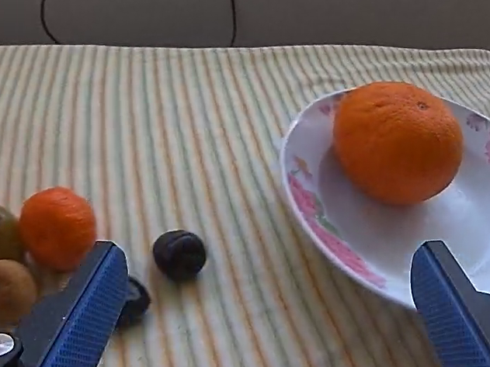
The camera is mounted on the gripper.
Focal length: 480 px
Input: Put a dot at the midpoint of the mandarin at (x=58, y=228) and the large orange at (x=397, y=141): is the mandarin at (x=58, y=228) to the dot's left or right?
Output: left
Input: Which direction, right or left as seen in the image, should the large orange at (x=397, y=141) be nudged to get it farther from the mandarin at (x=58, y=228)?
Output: right
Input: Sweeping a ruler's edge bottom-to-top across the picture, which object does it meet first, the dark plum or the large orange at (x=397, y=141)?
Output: the dark plum
